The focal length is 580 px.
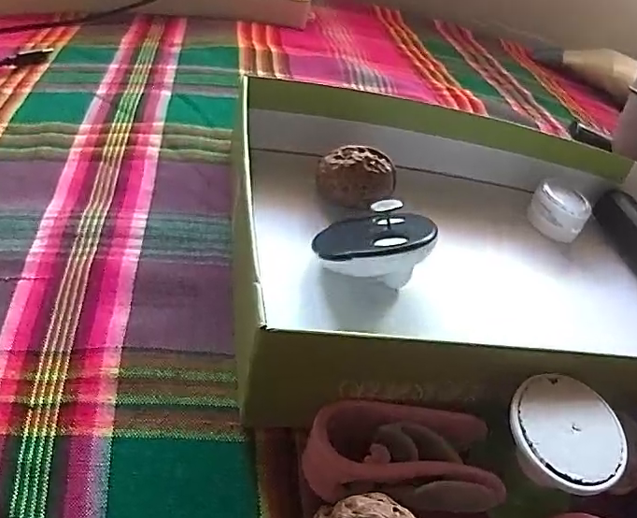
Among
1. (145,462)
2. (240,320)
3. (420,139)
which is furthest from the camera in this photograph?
(420,139)

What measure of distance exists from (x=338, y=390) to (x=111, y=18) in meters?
0.36

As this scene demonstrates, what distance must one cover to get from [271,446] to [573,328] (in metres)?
0.13

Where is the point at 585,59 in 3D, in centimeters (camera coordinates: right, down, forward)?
(26.3, -22.0, 52.7)

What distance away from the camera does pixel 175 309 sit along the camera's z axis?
0.553ft

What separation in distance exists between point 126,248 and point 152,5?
0.935 ft

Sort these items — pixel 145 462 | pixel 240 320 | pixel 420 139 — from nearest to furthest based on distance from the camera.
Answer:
1. pixel 145 462
2. pixel 240 320
3. pixel 420 139

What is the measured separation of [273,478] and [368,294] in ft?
0.25

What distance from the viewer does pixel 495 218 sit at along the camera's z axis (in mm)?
248

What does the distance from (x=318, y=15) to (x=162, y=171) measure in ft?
1.00

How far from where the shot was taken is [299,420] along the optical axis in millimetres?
137

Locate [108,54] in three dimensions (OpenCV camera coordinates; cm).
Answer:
(-12.5, -12.8, 31.8)

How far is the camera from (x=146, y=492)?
12.3 centimetres

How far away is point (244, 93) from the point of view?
0.21 m

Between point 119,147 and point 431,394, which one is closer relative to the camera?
point 431,394

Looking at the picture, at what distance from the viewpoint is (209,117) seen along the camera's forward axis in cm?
26.8

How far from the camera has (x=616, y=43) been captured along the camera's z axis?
0.60m

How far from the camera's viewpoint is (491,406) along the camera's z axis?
0.14 metres

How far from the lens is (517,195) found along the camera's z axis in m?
0.27

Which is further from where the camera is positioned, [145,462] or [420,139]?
[420,139]

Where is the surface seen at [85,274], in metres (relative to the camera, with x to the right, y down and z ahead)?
(-0.074, 0.002, 0.173)

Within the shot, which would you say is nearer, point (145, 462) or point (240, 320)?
point (145, 462)

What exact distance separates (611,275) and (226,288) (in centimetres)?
17.3
